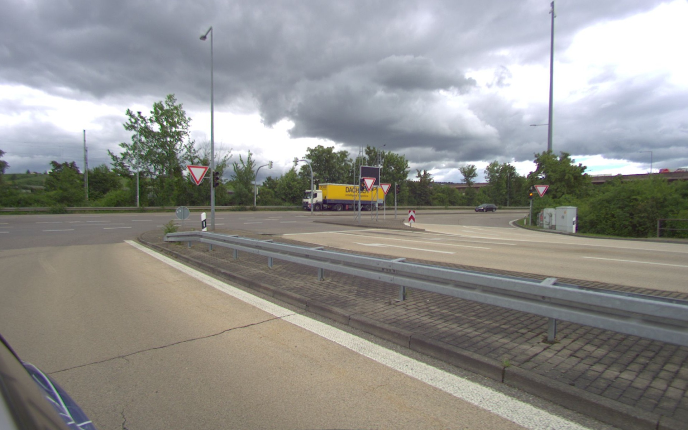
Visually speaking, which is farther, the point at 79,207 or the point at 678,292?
the point at 79,207

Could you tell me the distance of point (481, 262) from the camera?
916 cm

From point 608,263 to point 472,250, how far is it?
3.78m

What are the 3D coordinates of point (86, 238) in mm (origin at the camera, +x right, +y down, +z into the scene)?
(-11686, 1113, 16546)

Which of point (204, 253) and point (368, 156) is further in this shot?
point (368, 156)

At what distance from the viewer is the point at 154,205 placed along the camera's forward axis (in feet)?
146

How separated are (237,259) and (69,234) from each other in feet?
47.6

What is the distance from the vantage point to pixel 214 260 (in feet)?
30.6

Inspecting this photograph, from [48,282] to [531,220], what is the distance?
135 feet

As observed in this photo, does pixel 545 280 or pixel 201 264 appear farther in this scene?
pixel 201 264

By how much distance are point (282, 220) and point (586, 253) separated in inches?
939

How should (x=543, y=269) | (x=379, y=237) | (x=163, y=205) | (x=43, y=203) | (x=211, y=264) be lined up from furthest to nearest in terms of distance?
(x=163, y=205) → (x=43, y=203) → (x=379, y=237) → (x=211, y=264) → (x=543, y=269)

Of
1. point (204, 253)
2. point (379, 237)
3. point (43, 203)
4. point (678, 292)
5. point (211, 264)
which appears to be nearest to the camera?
point (678, 292)

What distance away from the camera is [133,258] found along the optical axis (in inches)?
420

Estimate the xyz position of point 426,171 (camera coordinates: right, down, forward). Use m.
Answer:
(17.61, -8.20, 71.90)

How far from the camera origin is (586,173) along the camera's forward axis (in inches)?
1380

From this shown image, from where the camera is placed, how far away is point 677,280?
6.62m

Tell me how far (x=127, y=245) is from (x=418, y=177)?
62373 mm

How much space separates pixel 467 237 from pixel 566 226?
44.0ft

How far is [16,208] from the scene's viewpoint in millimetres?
35825

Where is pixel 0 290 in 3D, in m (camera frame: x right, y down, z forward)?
(-6.41, 1.42, 6.78)

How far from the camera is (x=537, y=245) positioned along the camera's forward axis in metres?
13.0

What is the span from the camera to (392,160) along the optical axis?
215 ft
